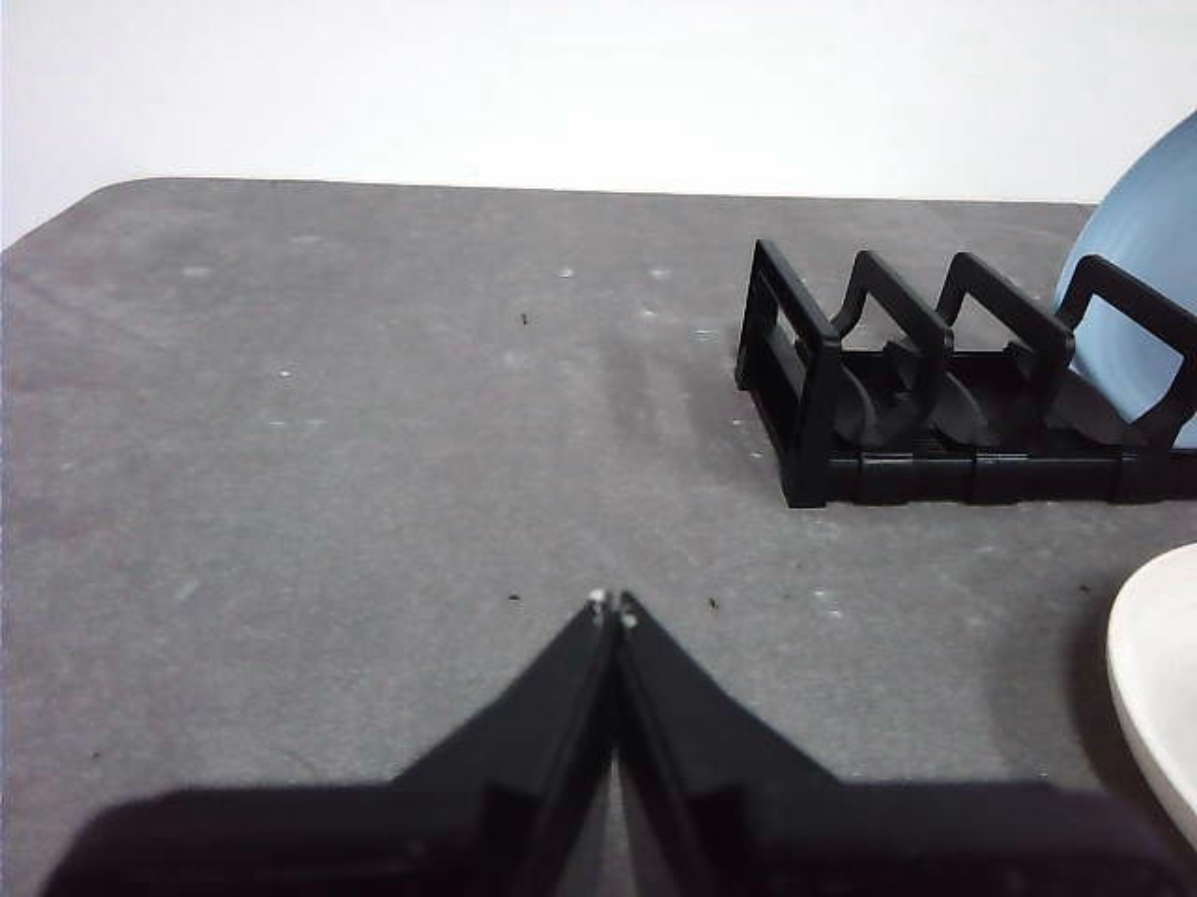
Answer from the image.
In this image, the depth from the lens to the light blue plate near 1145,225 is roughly 17.7in.
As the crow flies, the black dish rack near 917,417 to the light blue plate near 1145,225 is 8.3in.
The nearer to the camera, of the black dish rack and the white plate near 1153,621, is the white plate.
